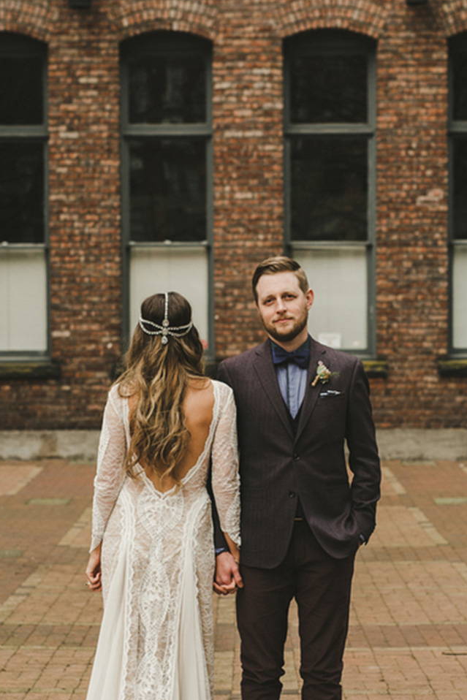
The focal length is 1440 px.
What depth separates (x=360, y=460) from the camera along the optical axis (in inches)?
218

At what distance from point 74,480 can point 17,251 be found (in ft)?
10.7

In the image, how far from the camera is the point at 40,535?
40.4ft

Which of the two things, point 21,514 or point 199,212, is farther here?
point 199,212

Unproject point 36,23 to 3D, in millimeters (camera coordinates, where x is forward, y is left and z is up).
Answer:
(16972, 2313, 3845)

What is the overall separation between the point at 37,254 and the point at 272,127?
3205 millimetres

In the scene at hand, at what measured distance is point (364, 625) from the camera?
29.6 feet

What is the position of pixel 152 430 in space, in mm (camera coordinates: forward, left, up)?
(5205, 294, -290)

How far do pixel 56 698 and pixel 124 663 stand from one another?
7.29 ft

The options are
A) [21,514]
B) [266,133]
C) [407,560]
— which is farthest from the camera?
[266,133]

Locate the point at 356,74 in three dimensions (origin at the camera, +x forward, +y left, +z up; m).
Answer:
(17.29, -1.47, 3.29)

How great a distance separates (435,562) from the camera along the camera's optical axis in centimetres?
1114

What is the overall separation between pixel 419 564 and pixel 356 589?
3.43 feet

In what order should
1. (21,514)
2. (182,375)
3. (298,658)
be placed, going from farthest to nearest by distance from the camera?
(21,514) > (298,658) > (182,375)

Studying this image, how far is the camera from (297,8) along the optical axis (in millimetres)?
16888

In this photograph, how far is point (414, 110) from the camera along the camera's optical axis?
1696 centimetres

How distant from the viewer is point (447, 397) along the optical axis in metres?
17.0

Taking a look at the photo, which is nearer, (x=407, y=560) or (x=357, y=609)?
(x=357, y=609)

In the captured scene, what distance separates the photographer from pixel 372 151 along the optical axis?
676 inches

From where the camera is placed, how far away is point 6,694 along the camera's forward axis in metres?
7.41

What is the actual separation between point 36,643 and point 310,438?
3725 millimetres

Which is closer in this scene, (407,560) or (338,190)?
(407,560)

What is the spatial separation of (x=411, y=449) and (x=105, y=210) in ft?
15.1
